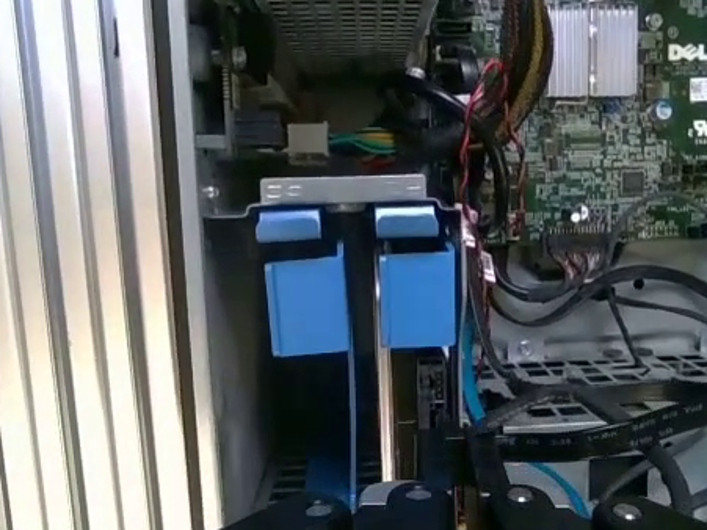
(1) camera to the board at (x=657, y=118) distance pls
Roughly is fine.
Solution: 0.29 m
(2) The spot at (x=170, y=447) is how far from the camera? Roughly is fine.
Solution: 0.34 m
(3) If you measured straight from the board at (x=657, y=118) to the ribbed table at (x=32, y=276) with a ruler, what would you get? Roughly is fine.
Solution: 0.33 m
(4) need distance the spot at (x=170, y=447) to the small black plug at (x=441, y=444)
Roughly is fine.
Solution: 0.24 m
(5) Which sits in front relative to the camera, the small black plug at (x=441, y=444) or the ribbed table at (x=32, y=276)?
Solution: the small black plug
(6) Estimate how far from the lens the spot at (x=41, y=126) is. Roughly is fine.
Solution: 0.32 m
